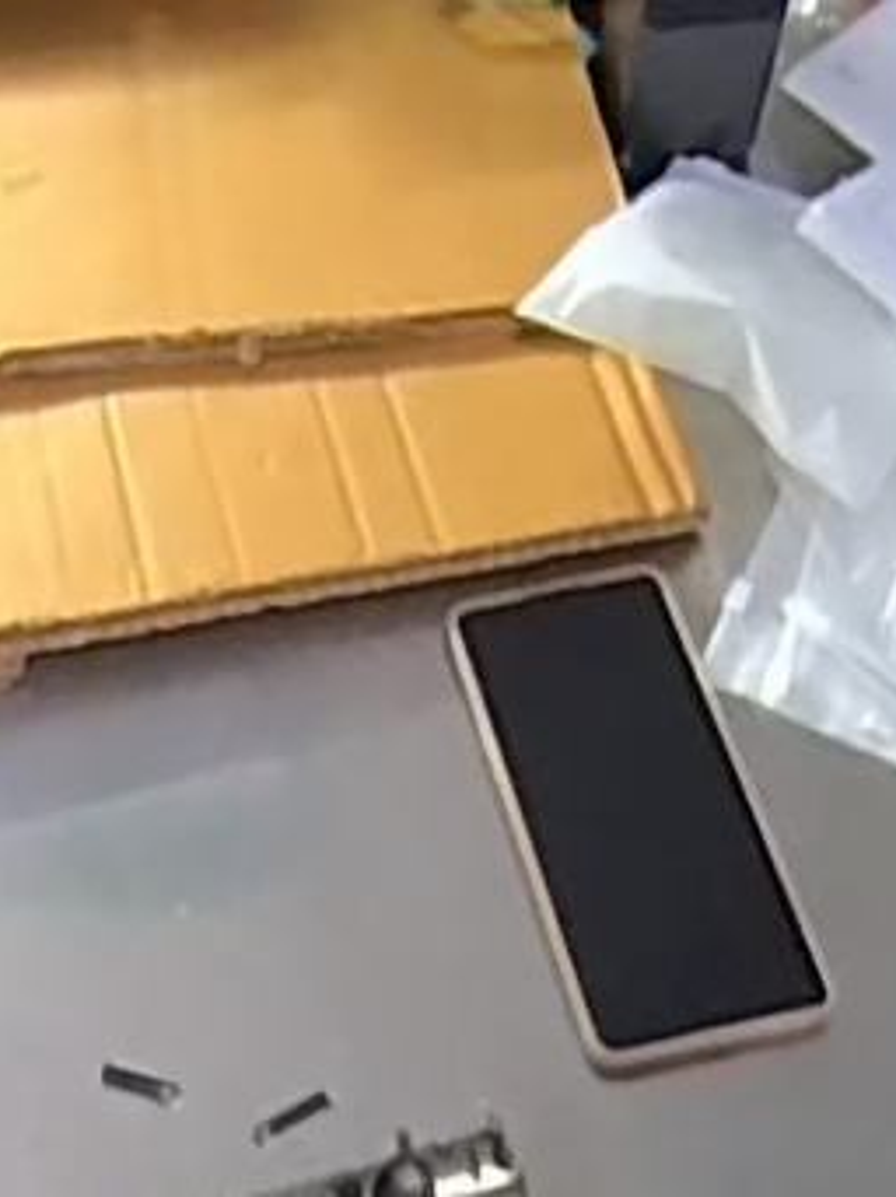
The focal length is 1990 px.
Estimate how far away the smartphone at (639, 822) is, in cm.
62.3
